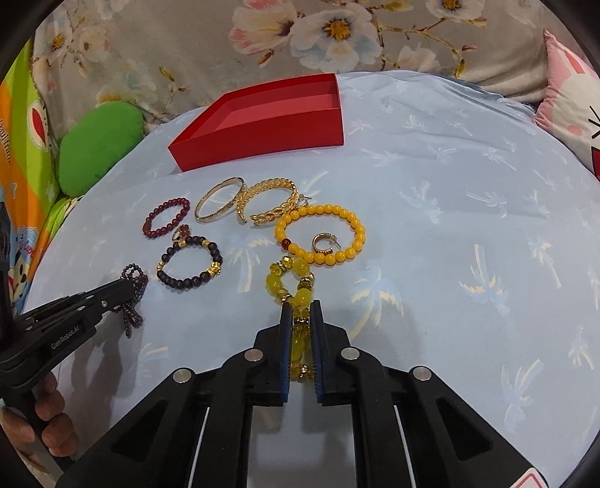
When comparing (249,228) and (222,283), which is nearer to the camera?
(222,283)

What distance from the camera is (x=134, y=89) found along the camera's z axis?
0.448 meters

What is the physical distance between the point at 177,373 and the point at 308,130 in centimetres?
25.4

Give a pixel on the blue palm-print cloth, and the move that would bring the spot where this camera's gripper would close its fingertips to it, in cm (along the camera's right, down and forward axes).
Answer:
(468, 262), offset (11.9, -2.9, 0.6)

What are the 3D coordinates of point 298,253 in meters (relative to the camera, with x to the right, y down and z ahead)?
(-0.002, 0.001, 0.164)

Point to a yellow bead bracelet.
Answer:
[296, 285]

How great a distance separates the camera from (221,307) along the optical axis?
15.3 cm

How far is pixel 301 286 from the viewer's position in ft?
0.486

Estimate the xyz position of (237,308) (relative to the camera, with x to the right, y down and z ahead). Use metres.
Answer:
(-0.043, 0.038, 0.151)

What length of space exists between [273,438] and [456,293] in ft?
0.462

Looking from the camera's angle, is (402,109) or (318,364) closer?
(318,364)

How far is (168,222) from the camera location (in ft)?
0.750

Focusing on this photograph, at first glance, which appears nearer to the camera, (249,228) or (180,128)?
(249,228)

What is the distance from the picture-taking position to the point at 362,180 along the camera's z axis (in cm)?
20.5

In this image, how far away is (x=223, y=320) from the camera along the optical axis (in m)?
0.147

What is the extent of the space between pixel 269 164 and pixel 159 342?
210 mm

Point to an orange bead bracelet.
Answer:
(321, 234)

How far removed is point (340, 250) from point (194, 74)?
0.657m

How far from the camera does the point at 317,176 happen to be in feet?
0.719

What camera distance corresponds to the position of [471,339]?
105 millimetres
